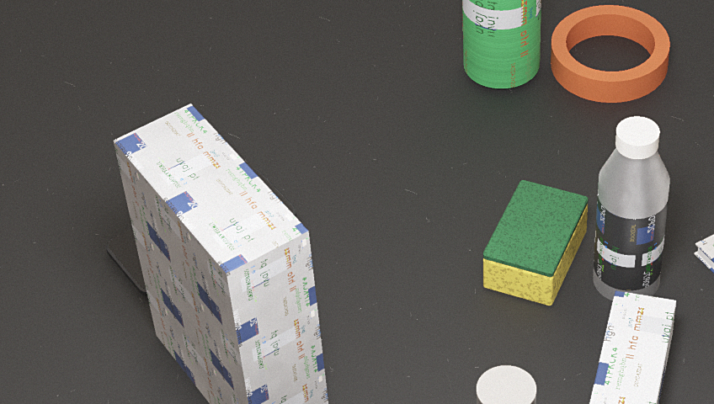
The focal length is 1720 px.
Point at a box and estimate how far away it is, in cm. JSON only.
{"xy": [222, 266], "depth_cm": 107.7}
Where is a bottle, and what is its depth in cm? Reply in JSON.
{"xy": [631, 212], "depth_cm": 123.5}
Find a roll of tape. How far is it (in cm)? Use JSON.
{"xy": [610, 81], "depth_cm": 144.6}
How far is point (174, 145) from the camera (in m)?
1.16
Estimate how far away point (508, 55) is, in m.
1.45
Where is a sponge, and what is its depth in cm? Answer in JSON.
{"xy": [535, 242], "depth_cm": 130.2}
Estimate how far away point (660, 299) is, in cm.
125.7
